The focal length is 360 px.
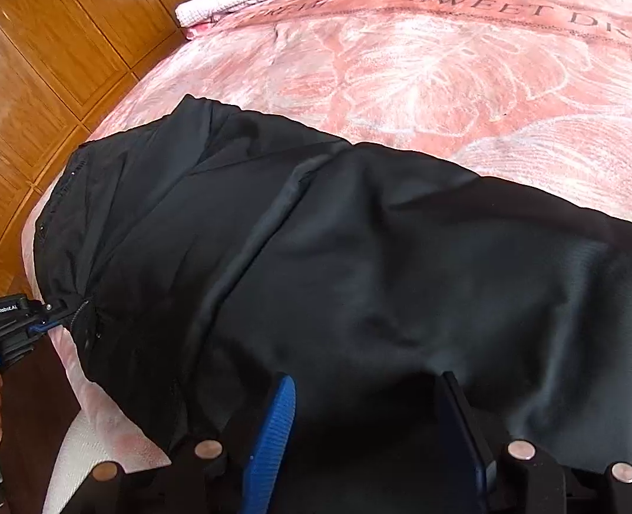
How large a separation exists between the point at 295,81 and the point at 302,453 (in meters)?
0.342

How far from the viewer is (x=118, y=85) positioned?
1544mm

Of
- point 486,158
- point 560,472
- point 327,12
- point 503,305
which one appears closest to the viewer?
point 560,472

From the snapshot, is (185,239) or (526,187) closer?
(526,187)

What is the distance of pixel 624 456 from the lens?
2.79 inches

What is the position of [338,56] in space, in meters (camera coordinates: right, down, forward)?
(0.017, -0.215, 0.345)

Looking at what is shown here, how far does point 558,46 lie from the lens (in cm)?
23.7

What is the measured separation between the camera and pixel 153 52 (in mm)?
1626

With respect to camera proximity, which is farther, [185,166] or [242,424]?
[185,166]

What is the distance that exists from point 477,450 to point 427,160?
0.150 meters

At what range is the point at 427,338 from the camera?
0.406 feet

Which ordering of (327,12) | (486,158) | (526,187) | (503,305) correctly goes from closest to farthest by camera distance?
1. (503,305)
2. (526,187)
3. (486,158)
4. (327,12)

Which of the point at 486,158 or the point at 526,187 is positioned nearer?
the point at 526,187

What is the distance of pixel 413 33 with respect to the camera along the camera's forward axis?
1.060ft

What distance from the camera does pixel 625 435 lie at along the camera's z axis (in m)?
0.074

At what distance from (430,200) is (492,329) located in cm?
6.8

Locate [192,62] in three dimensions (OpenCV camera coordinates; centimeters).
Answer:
(-24.6, -37.5, 59.4)

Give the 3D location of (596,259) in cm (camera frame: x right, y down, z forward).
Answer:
(10.4, -0.2, 10.5)

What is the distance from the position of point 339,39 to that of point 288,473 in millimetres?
427

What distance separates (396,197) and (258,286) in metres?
0.075

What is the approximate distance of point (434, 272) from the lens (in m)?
0.134

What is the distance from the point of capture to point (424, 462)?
10.0cm

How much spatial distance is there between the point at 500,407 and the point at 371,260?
78mm
